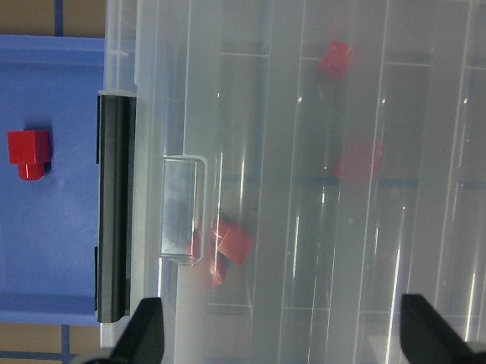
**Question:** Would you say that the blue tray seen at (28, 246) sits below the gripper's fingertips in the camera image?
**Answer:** no

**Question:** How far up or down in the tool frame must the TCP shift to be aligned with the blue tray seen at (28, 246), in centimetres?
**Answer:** 7.9cm down

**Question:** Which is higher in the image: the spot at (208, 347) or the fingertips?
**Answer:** the fingertips

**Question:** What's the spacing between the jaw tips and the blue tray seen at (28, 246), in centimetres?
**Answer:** 42.6cm

